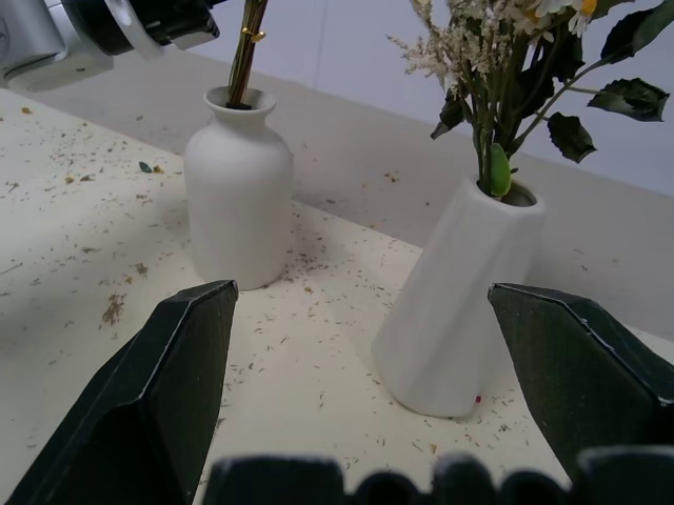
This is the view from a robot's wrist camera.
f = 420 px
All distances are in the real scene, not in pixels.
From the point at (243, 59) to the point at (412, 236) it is 24 centimetres.
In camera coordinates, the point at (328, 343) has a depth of 29 centimetres.
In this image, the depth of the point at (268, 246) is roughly 30 centimetres.
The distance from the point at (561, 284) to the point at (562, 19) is 31 centimetres.
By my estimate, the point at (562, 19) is 15 centimetres from the camera.
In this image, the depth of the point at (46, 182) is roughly 38 centimetres.
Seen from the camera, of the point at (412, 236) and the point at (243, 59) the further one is the point at (412, 236).
